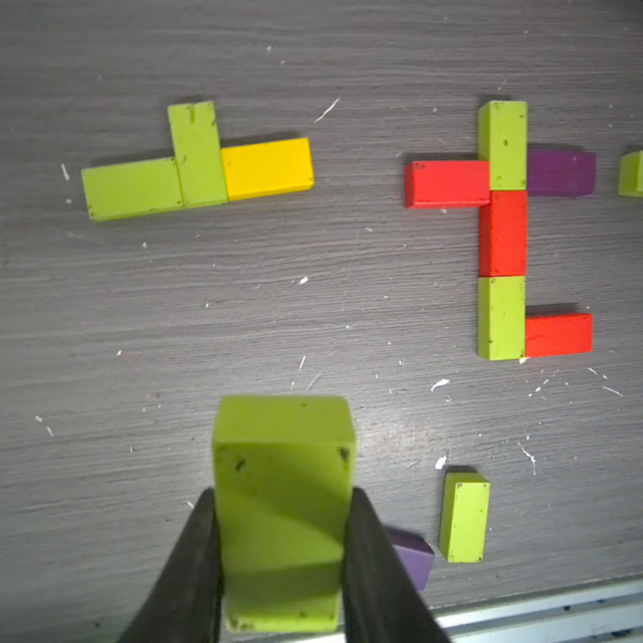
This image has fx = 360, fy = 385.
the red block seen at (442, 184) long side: 6.1 centimetres
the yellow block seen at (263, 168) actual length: 5.9 centimetres
